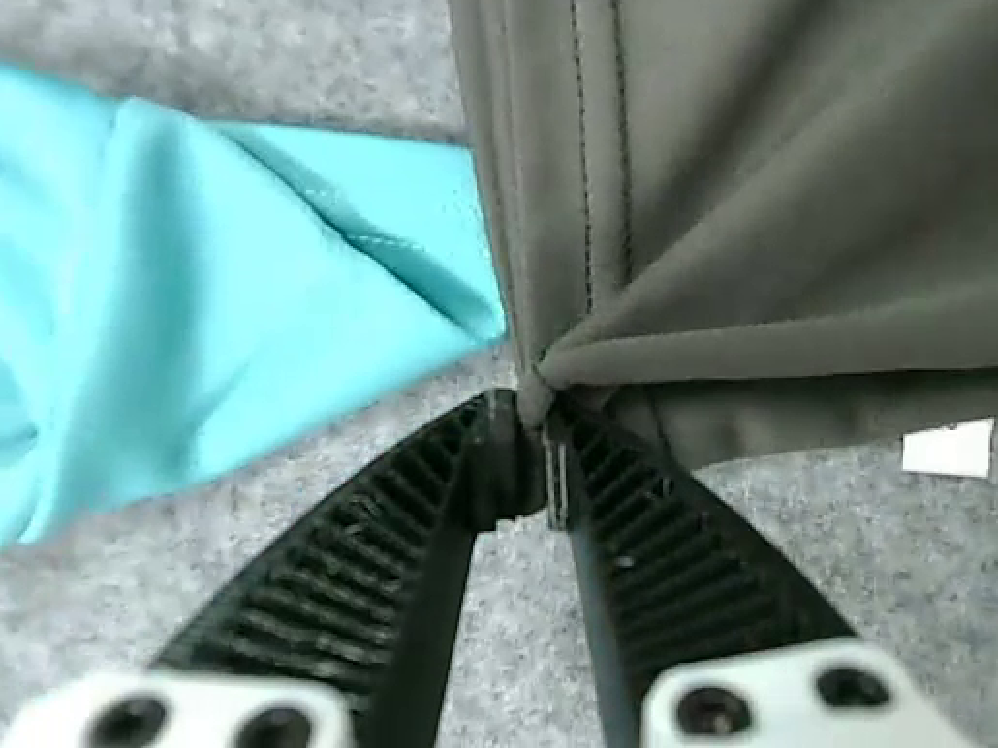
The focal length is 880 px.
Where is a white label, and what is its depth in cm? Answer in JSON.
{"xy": [948, 450], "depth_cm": 14.5}
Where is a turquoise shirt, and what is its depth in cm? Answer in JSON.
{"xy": [179, 266], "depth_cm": 13.5}
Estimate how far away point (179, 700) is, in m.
0.072
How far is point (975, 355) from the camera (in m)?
0.136
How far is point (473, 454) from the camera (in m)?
0.115
